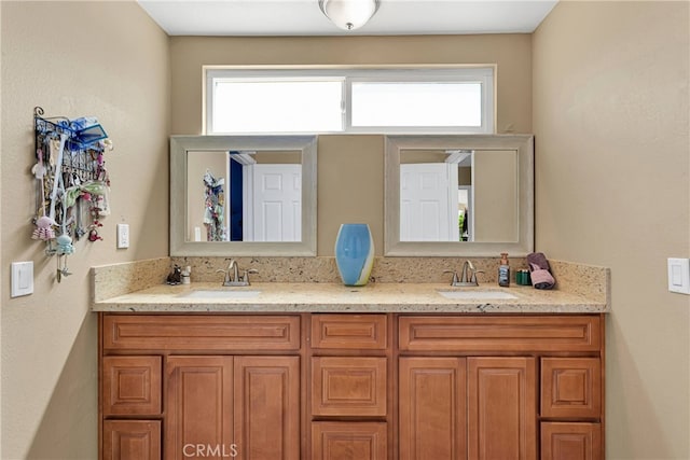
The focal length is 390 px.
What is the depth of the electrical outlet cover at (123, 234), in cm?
188.5
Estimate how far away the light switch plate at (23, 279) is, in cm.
128.5
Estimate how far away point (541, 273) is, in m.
2.092
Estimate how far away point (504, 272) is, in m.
2.197
